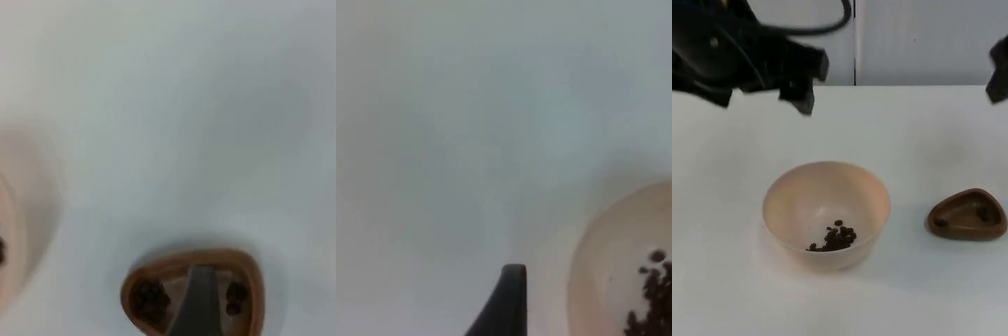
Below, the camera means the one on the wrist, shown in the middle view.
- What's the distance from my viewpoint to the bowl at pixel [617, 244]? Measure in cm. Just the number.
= 31
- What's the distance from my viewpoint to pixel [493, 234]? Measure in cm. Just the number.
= 31
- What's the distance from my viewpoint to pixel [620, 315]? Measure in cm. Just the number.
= 30
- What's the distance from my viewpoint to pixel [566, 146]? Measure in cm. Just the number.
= 32
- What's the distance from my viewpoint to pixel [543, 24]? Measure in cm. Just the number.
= 34
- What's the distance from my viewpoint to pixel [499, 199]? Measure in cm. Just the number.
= 32
